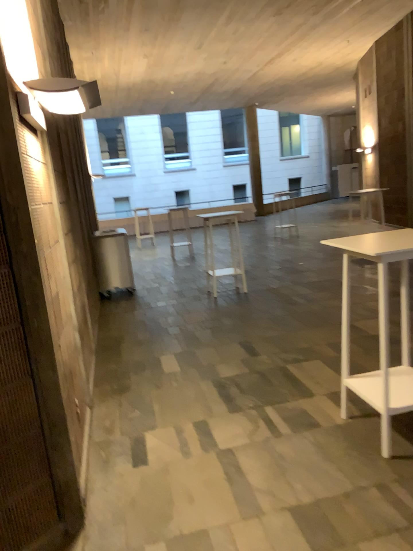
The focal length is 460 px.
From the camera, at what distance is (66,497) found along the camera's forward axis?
2.19 m

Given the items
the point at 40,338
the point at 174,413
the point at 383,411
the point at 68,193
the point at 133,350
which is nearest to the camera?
the point at 40,338

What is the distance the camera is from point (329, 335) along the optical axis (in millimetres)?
4422

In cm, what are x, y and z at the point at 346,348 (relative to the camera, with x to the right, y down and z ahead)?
(97, 54, 314)

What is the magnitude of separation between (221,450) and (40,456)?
111 cm

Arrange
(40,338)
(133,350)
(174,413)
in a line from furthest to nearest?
(133,350) > (174,413) > (40,338)

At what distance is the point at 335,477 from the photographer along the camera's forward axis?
2.41 m

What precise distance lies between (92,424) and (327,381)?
1.76 m

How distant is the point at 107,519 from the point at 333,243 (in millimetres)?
1915

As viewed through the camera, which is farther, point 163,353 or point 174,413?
point 163,353

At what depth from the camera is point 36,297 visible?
2.02 meters

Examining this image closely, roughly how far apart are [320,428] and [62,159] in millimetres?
3098

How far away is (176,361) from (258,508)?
2098mm

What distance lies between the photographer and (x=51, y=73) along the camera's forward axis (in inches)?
145

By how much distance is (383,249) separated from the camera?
7.82 ft

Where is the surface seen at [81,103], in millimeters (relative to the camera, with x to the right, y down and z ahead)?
(-703, -943, 2592)

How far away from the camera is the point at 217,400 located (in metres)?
3.42

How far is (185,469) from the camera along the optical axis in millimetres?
2623

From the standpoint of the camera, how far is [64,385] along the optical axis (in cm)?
240

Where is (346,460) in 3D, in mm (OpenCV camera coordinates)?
(782, 1061, 2535)

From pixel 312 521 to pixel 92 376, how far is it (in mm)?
2376

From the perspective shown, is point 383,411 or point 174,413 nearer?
point 383,411
